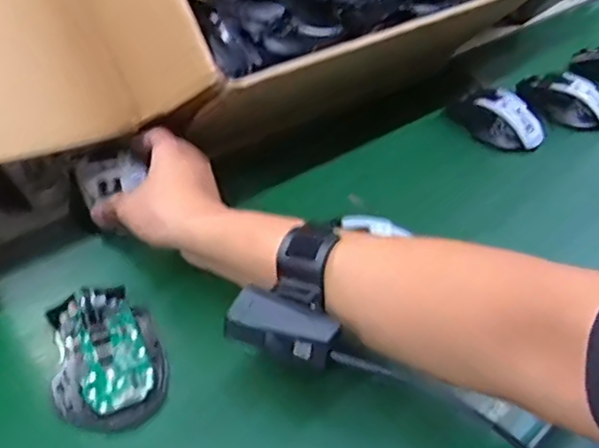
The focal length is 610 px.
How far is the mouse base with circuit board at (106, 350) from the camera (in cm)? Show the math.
Endpoints: (106, 287), (106, 433)
True span ≈ 10.0 cm
Span in pixels = 433 − 287 = 146 px
Distance = focal length × true span / span in pixels = 610 × 10.0 / 146 = 41.8 cm
